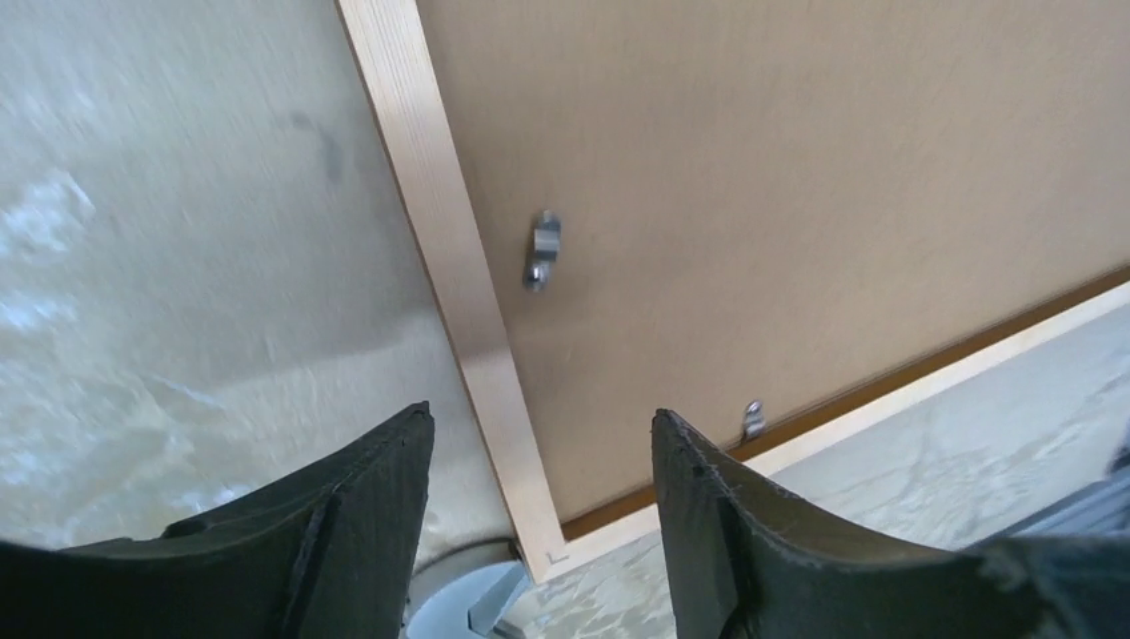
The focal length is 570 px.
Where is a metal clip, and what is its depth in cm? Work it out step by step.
Position in the image: (547, 225)
Edges: (537, 290), (551, 211)
Apparent size = sqrt((551 - 537)**2 + (290 - 211)**2) = 80 px
Actual size ~ 2.3 cm
Depth = focal length * actual size / apparent size = 570 * 2.3 / 80 = 16.4 cm
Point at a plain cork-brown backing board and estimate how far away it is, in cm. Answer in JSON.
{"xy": [829, 172], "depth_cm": 18.9}
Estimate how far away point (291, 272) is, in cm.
14.8
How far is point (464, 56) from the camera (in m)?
0.14
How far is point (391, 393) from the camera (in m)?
0.17
